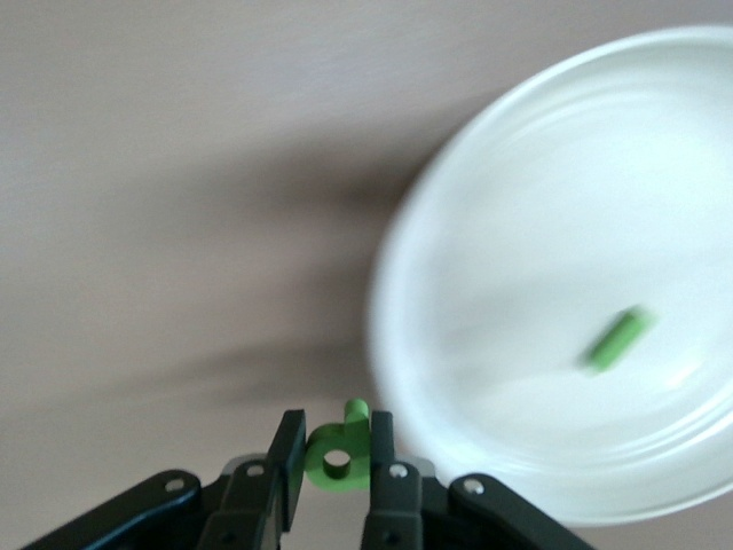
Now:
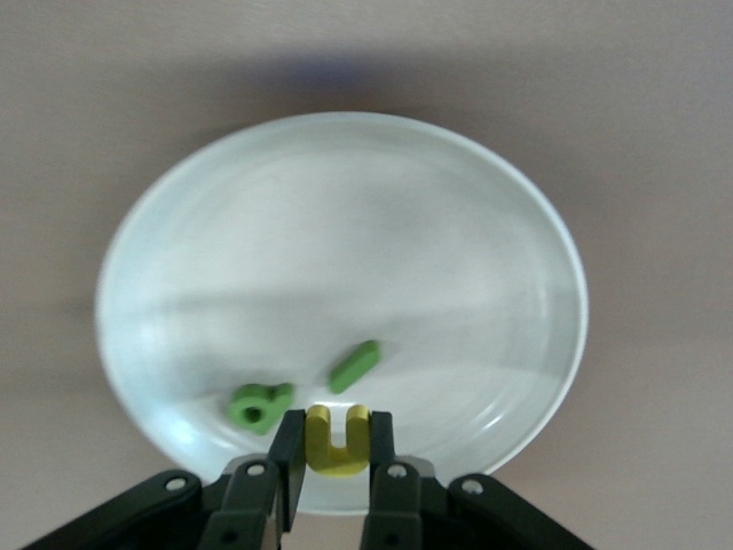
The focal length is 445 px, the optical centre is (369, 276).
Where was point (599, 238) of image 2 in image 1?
out of view
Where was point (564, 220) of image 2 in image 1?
out of view
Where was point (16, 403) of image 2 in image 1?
[256, 435]
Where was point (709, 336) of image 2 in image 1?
out of view
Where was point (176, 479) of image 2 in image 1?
on the gripper
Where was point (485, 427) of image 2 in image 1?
out of view
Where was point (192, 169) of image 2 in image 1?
[491, 122]
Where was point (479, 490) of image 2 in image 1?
on the gripper
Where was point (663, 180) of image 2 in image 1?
out of view
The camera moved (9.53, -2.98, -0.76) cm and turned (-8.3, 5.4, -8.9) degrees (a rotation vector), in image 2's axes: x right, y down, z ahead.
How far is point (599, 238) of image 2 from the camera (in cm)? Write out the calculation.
Match in image 1: out of view, so can't triangulate
Depth by eye ≈ 19.2 cm
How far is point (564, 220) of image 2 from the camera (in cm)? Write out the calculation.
Match in image 1: out of view, so can't triangulate
Depth by eye ≈ 18.8 cm
